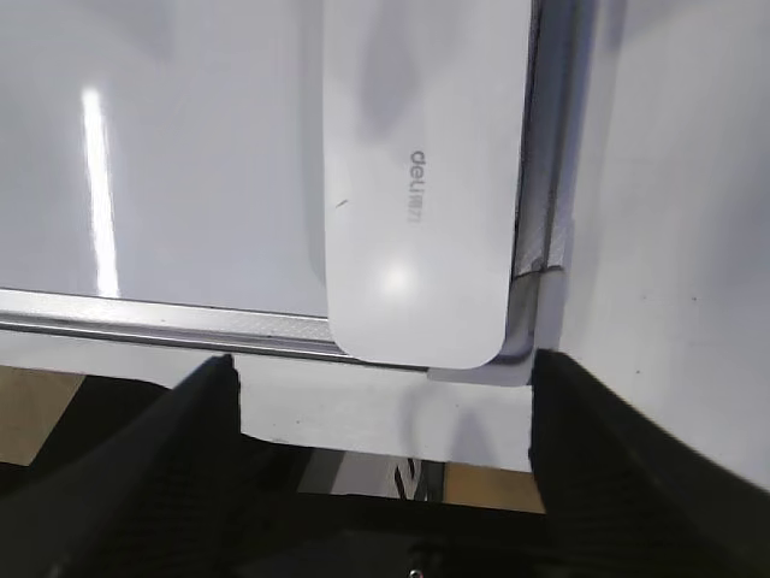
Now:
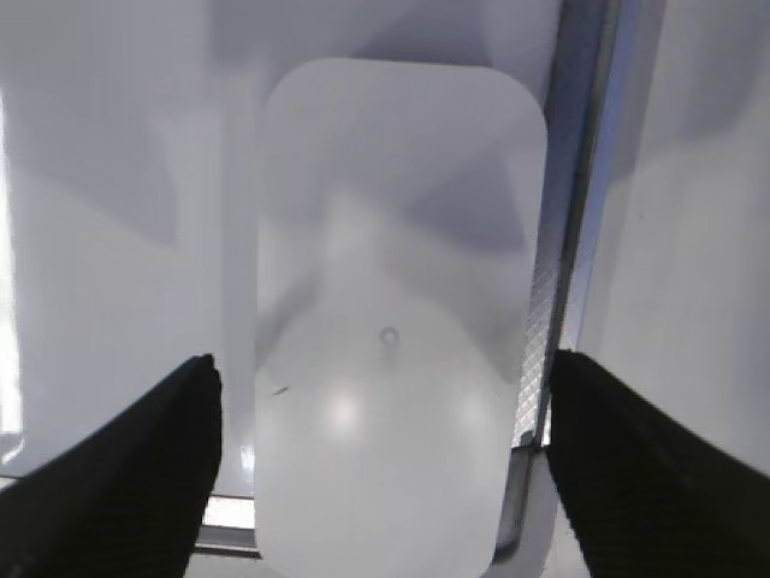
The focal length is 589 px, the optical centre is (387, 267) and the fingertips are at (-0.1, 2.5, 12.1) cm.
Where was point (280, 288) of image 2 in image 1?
[338, 123]
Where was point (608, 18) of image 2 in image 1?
out of view
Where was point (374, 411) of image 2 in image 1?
[411, 222]
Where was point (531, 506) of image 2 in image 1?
[539, 318]
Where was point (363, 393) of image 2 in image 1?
[402, 206]
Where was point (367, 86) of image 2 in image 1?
out of view
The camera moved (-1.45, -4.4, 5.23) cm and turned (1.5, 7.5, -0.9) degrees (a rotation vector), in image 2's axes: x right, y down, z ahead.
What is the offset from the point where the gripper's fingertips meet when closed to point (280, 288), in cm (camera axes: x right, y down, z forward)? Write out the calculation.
Match in image 1: (338, 123)
Lens distortion: small
Corrected for the turn = (338, 123) rotated by (-1.5, -7.5, 0.9) degrees = (262, 135)
Disparity in y = 135 − 288 = -153 px
Pixels from centre = 135 − 267 = -132 px
Depth = (focal length × move down − pixels from centre × move ahead) / disparity = (589 × (-4.4) − (-132) × 5.23) / (-153) = (-2591.6 − (-690.36)) / (-153) = -1901.24 / (-153) = 12.4 cm
Right of the camera = (x − centre x) × depth / focal length = (280 − 387) × 12.4 / 589 = -2.3 cm
Down from the camera = (y − centre y) × depth / focal length = (288 − 267) × 12.4 / 589 = 0.4 cm
Offset = (right, down, depth) − fingertips = (-2.3, 0.4, 12.4) − (-0.1, 2.5, 12.1) = (-2.2, -2.1, 0.3) cm
Between the fingers? maybe
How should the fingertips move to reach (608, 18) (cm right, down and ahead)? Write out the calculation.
Match in image 1: out of view, so can't triangulate
Estimated depth ≈ 14.7 cm
Right of the camera ≈ 5.4 cm
Down from the camera ≈ -6.1 cm
Offset = (right, down, depth) − fingertips = (5.4, -6.1, 14.7) − (-0.1, 2.5, 12.1) = (5.5, -8.6, 2.6) cm
Between the fingers? no
